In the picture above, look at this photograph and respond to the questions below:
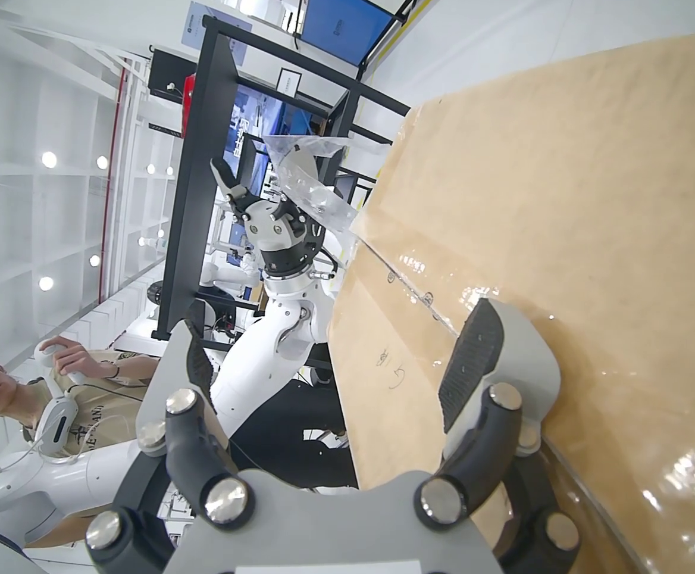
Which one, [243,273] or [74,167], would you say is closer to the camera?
[243,273]

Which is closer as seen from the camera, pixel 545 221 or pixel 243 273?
pixel 545 221

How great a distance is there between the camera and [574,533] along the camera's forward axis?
6.0 centimetres

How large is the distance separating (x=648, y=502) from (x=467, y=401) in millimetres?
47

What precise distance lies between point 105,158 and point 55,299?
230.7cm

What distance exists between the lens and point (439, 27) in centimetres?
209.7

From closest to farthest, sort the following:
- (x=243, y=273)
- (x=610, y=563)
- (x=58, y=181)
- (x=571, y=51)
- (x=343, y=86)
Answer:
1. (x=610, y=563)
2. (x=343, y=86)
3. (x=571, y=51)
4. (x=243, y=273)
5. (x=58, y=181)

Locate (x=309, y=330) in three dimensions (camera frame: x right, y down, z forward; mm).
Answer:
(-62, 73, 438)

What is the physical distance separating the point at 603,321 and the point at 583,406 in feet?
0.08

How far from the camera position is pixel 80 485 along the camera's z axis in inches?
15.59

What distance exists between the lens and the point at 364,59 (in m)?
3.67

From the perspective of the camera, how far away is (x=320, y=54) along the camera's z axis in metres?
3.68

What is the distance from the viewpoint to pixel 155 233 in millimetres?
5367

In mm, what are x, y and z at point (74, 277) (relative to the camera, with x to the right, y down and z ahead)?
(-4285, -127, 4337)

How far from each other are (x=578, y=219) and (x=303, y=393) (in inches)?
36.02

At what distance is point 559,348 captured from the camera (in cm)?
8.7

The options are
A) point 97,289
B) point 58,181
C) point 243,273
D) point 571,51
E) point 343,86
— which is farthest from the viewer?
point 97,289

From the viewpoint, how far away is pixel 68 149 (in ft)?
12.13

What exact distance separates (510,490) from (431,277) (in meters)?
0.10

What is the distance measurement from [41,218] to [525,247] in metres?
5.37

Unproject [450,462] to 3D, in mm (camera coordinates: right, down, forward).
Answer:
(23, 41, 65)

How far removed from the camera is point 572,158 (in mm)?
95

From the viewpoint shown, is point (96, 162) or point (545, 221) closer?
point (545, 221)
